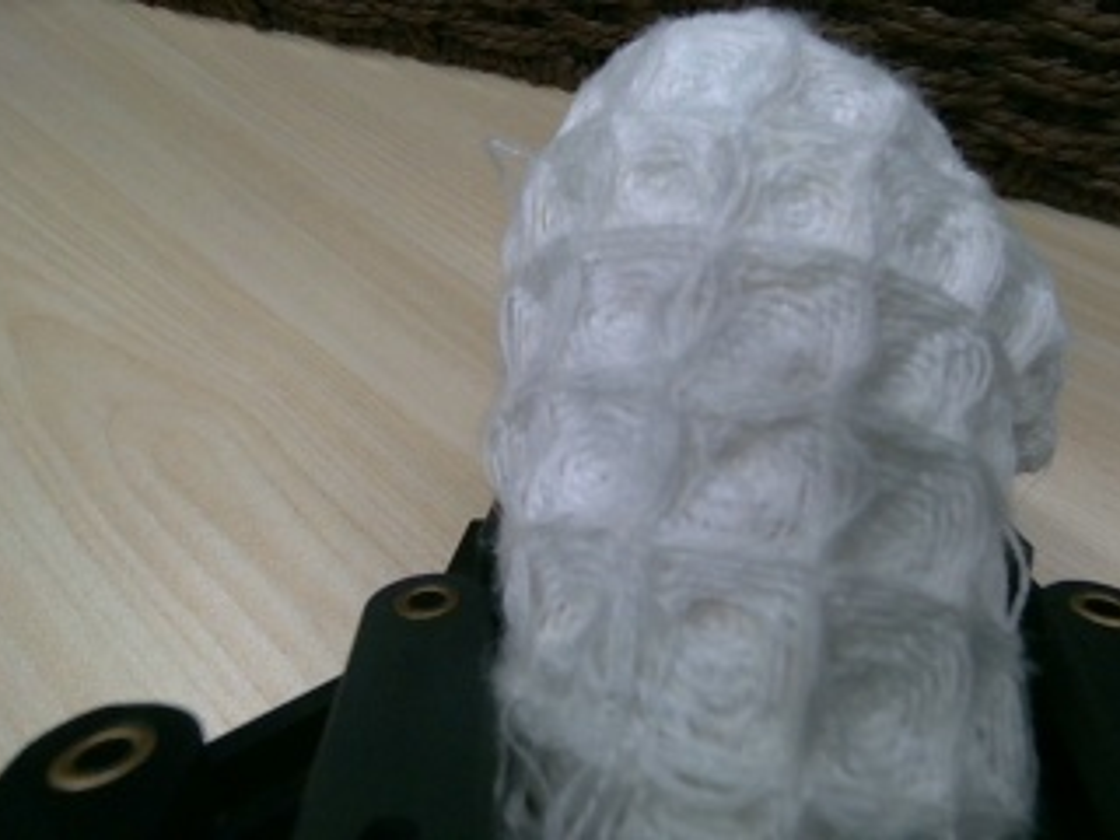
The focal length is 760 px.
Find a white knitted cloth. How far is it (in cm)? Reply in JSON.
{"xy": [782, 330], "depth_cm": 6.5}
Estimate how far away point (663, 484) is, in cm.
6.4
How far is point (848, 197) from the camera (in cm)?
6.8
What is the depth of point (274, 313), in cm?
16.8
